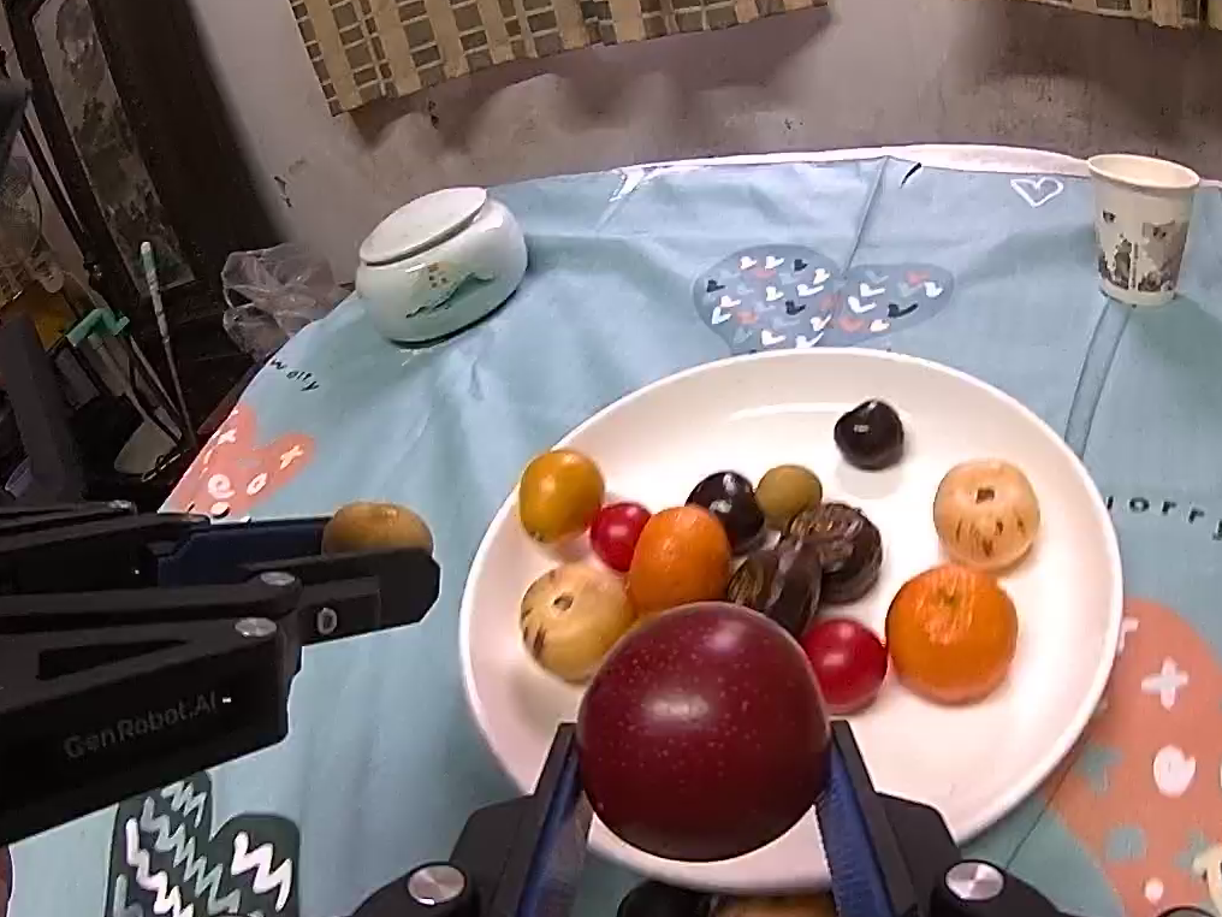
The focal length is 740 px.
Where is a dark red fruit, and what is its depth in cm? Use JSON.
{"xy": [701, 723], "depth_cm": 10.1}
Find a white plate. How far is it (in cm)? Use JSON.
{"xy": [748, 413], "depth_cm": 35.6}
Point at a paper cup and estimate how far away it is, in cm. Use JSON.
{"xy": [1142, 196], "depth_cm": 32.8}
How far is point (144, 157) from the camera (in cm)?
103.9
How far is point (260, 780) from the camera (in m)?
0.289
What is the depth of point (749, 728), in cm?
10.1
